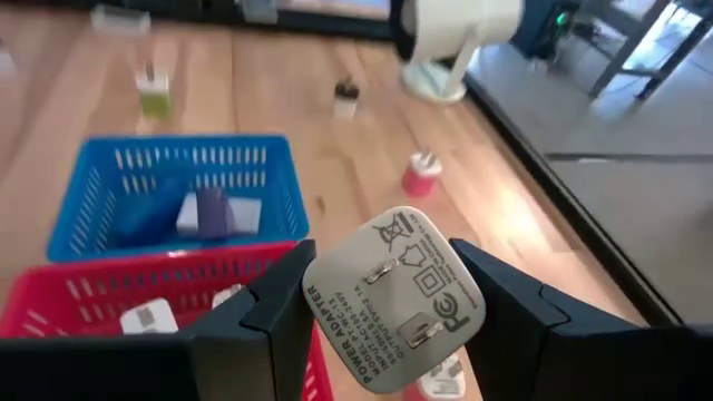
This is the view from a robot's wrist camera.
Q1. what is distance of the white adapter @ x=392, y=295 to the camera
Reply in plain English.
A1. 7.7 cm from the camera.

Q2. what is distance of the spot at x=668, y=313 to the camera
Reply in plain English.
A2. 32.9 cm from the camera.

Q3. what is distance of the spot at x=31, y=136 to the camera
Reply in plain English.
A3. 33.3 cm from the camera.

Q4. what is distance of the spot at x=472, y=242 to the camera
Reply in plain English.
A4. 36.0 cm from the camera.

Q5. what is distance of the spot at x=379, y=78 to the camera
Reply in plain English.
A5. 54.9 cm from the camera.

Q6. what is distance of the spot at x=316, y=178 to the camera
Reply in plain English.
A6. 37.4 cm from the camera.

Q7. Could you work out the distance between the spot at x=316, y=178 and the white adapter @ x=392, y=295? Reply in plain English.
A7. The distance is about 30.4 cm.

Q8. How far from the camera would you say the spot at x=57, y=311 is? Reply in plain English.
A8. Depth: 20.8 cm.

